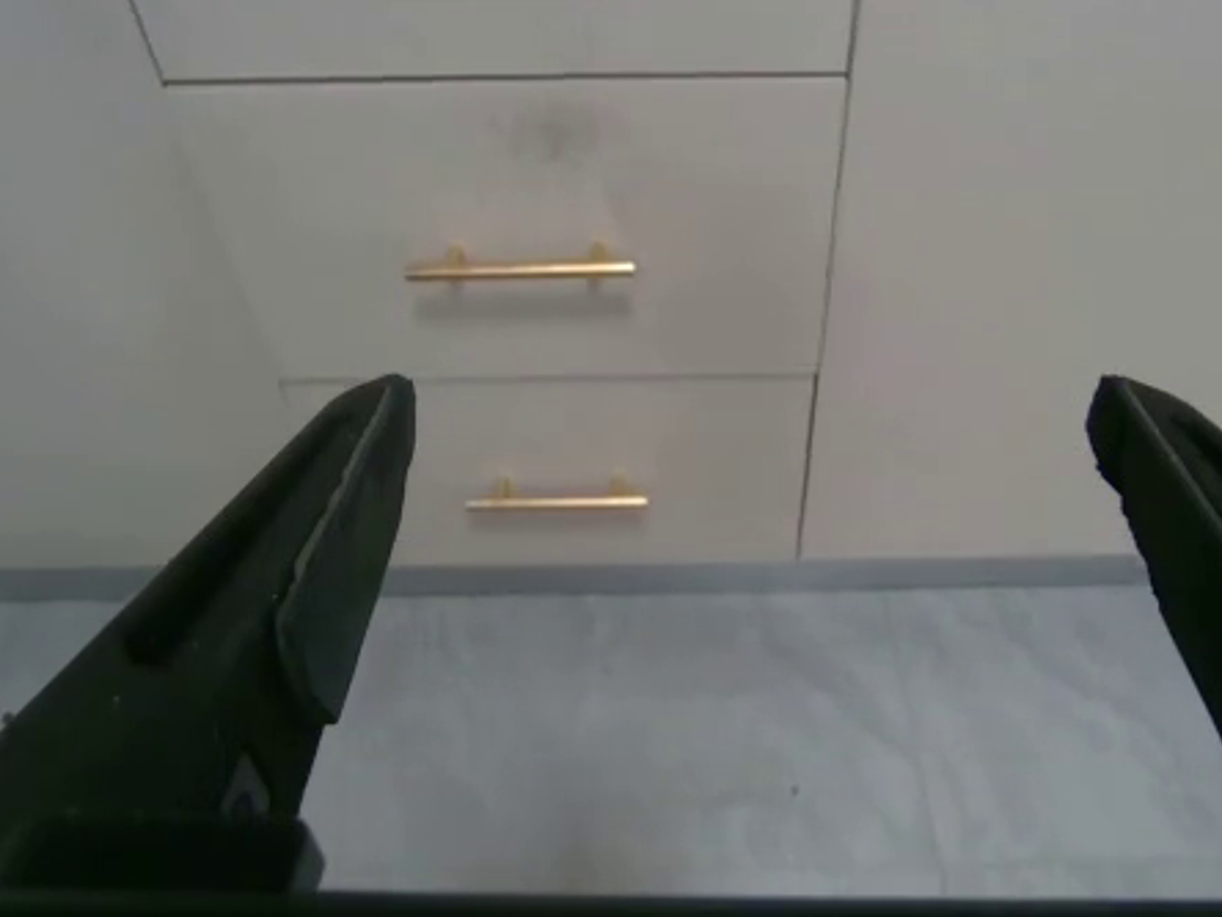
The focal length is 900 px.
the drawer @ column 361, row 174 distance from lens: 538 millimetres.
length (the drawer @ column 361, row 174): 380 millimetres.
